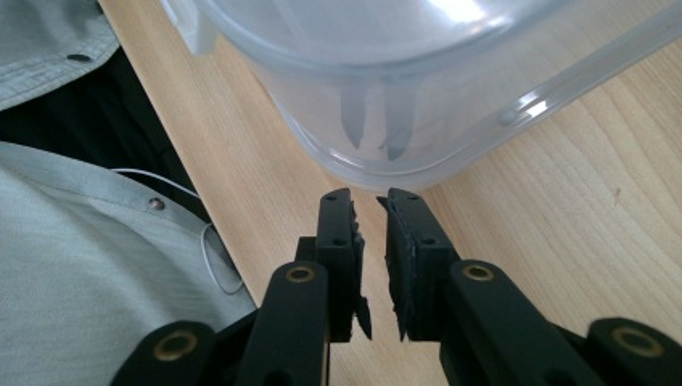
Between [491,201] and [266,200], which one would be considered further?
[266,200]

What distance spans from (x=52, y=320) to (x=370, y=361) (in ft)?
0.601

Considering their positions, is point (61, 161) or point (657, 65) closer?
point (657, 65)

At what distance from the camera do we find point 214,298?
0.251 m

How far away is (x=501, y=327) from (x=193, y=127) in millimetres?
236

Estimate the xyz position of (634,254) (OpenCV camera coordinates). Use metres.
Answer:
(0.163, 0.034, 0.192)

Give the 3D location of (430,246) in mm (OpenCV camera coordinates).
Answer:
(19, 12, 75)

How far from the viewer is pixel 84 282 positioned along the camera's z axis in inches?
8.17

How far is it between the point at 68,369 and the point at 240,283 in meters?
0.105

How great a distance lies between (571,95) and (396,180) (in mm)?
114

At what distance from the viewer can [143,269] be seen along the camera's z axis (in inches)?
9.05

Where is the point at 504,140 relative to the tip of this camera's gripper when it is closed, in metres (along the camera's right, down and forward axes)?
(0.088, -0.037, 0.093)

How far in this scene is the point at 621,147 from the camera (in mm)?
197

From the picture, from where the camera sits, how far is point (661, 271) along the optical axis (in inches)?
7.46

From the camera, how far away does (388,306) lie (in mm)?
211

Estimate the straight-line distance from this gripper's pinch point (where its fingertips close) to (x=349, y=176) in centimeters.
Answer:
10.8

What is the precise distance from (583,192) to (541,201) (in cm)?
2.3

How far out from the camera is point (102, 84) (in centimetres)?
27.0

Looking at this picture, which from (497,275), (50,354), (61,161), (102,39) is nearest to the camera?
(497,275)

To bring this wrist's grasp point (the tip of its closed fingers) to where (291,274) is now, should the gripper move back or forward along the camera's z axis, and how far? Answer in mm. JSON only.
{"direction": "back", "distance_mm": 40}

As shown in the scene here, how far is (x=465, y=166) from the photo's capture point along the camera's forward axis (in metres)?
0.208

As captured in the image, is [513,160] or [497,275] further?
[513,160]

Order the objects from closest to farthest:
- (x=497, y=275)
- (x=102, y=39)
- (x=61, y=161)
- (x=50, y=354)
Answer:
(x=497, y=275) < (x=50, y=354) < (x=61, y=161) < (x=102, y=39)

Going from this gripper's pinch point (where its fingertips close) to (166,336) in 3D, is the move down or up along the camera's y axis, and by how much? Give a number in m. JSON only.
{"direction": "down", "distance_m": 0.017}

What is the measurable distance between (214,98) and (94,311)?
15.3 cm

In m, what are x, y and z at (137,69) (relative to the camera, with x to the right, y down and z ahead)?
(-0.148, -0.090, 0.253)

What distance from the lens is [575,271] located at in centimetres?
19.6
